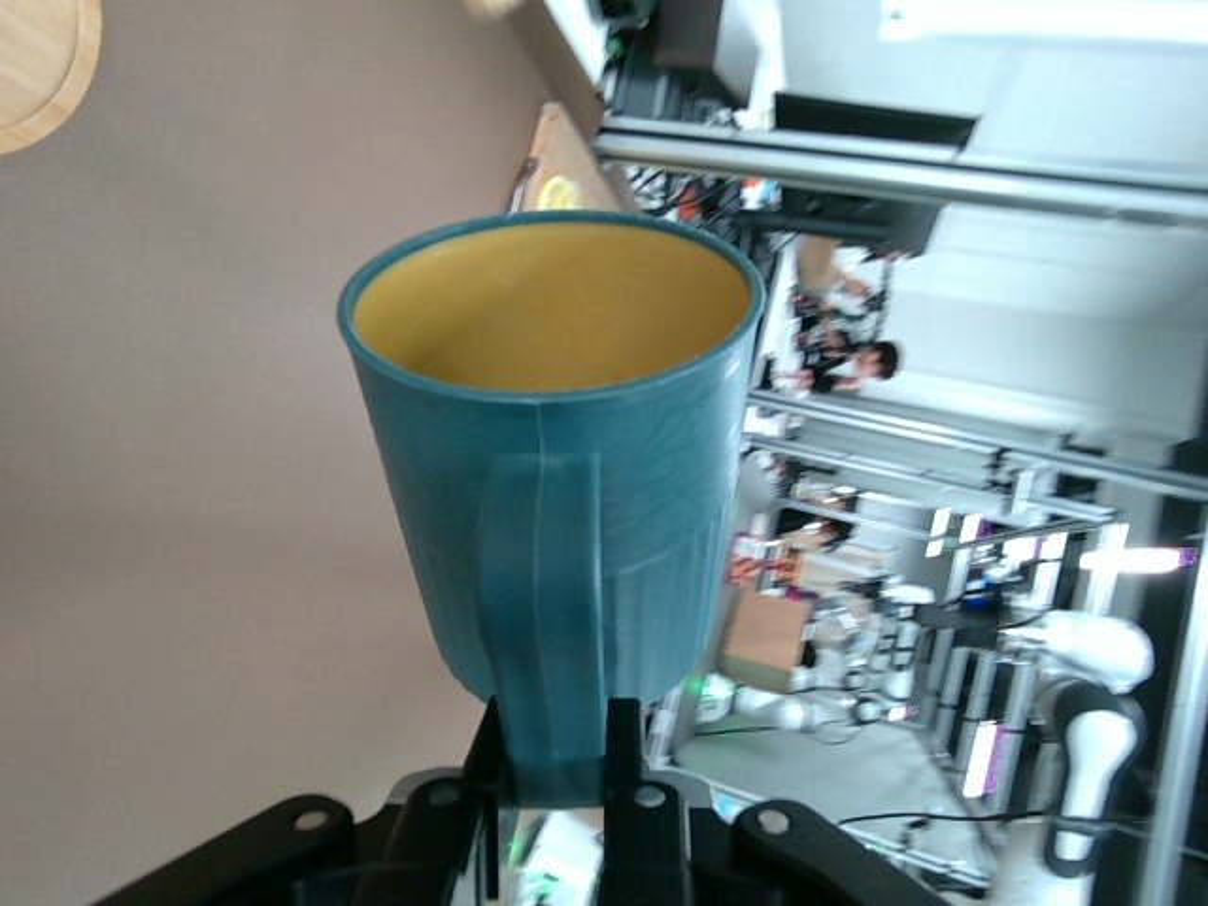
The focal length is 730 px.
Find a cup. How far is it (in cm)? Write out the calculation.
Pixel: (552, 359)
Opposite edges: (523, 214), (666, 689)
Span in the image = √((666 - 523)² + (689 - 214)²) = 496 px
Physical span ≈ 10.9 cm
Distance from the camera = focal length × physical span / span in the image = 730 × 10.9 / 496 = 16.0 cm
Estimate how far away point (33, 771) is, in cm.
36.3
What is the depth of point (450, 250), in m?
0.159
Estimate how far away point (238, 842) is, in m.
0.104
